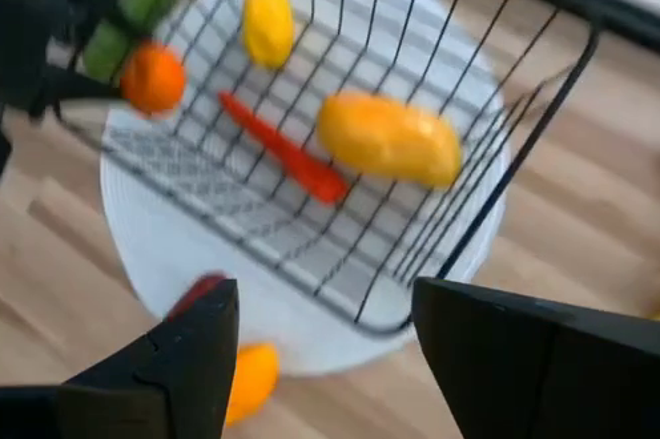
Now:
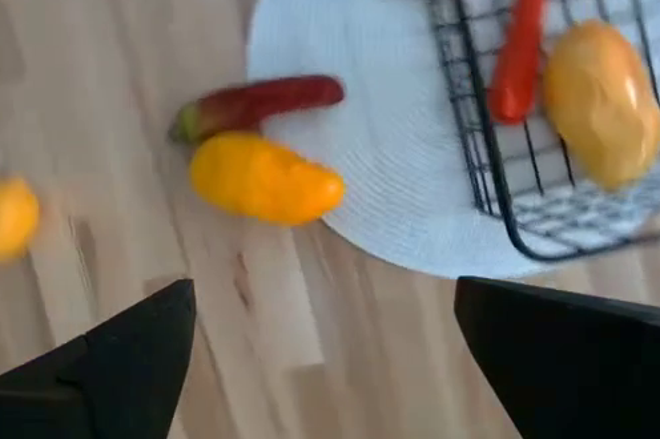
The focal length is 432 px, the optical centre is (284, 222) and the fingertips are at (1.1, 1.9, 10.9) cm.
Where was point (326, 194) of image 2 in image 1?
[264, 362]
